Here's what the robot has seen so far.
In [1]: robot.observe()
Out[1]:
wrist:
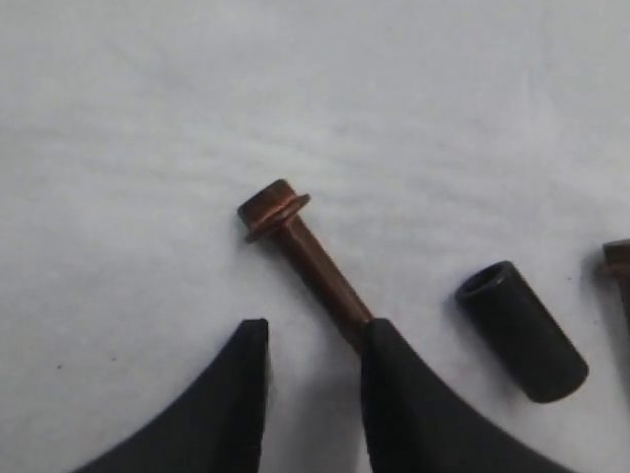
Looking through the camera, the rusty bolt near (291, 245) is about 122 millimeters away.
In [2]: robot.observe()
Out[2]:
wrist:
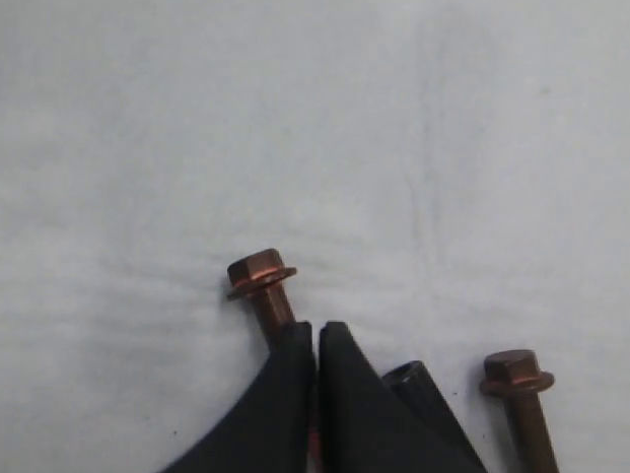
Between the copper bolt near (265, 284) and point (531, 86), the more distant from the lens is point (531, 86).
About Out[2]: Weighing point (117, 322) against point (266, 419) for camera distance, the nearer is point (266, 419).
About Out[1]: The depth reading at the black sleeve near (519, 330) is 125 millimeters.
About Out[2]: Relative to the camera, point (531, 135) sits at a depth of 170 millimeters.
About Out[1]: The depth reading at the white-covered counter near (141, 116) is 128 millimeters.
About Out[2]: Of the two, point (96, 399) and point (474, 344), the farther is point (474, 344).
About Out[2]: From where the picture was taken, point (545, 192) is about 166 millimeters away.
